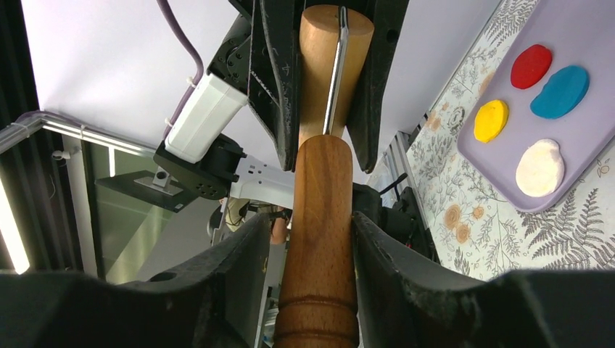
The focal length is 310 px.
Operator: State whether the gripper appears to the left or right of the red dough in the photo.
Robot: left
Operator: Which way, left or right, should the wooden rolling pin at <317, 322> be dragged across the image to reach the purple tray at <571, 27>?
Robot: right
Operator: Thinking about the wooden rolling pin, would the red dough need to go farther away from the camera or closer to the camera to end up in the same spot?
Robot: closer
